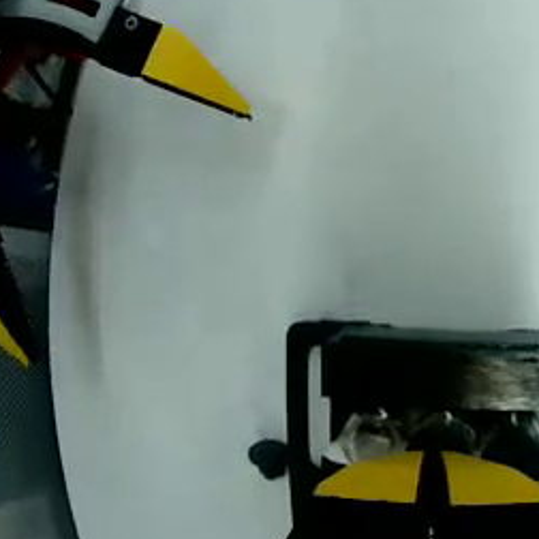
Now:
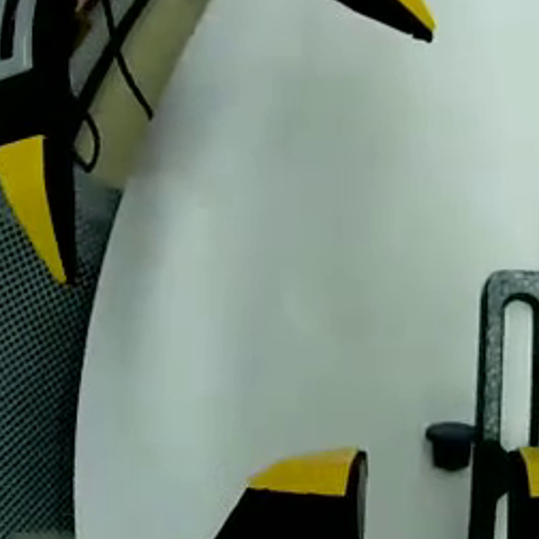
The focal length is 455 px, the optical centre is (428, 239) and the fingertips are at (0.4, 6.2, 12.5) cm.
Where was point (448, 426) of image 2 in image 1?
[266, 444]
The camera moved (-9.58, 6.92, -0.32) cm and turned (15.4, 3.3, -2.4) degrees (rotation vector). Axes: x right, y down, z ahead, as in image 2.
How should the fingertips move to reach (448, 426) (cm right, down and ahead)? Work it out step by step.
In image 1: (266, 444)
Lens distortion: too large to triangulate
Depth ≈ 15.2 cm
Right of the camera ≈ 0.7 cm
Down from the camera ≈ 6.7 cm
From the fingertips = (right, down, depth) − fingertips = (0.7, 6.7, 15.2) − (0.4, 6.2, 12.5) = (0.3, 0.5, 2.7) cm
Between the fingers? no
